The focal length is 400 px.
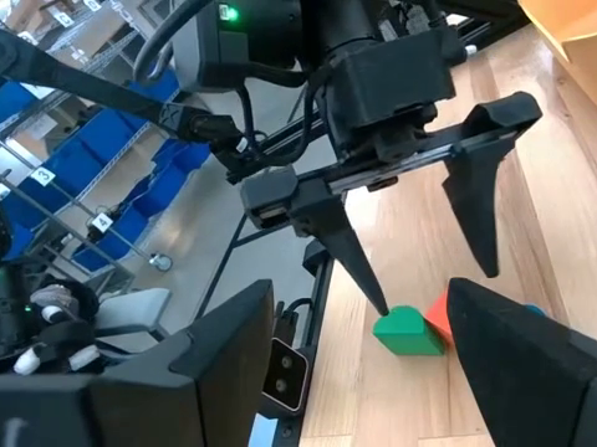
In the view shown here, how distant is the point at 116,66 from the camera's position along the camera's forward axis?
3.448 metres

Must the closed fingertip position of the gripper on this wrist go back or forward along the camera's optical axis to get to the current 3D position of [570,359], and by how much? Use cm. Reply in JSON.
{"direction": "back", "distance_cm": 4.8}

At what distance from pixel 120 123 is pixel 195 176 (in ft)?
2.624

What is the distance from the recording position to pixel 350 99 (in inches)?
7.29

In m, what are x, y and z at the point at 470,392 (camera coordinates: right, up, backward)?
(0.100, -0.099, -0.227)

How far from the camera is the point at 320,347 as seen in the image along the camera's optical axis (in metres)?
0.330

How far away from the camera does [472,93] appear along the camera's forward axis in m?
0.442

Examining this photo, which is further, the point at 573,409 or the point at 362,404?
the point at 362,404

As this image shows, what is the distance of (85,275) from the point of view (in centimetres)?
275.0

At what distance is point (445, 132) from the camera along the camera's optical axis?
239 millimetres

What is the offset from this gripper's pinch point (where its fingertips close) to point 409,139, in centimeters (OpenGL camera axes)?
(4.2, 6.3, -10.1)

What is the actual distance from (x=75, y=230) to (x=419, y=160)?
2842 millimetres

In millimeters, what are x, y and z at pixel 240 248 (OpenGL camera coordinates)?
(-338, -151, -2412)

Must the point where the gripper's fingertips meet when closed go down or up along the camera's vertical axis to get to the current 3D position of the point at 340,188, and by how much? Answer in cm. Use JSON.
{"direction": "up", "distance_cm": 4.0}

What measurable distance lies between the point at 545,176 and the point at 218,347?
1.018ft

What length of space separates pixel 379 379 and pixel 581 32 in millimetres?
378

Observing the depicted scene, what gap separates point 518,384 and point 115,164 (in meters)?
3.240

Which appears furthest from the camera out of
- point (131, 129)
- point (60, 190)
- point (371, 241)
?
point (131, 129)

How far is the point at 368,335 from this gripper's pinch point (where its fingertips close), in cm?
21.0

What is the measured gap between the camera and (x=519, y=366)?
0.071 metres

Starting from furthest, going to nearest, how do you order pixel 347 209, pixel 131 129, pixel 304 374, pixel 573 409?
pixel 131 129 > pixel 347 209 > pixel 304 374 > pixel 573 409

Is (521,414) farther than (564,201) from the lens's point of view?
No

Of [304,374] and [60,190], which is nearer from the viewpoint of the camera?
[304,374]

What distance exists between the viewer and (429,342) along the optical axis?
9.71 inches

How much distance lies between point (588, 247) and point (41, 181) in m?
2.859

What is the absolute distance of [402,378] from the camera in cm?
26.3

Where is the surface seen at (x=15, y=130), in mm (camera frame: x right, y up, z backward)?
(-1780, 584, -2621)
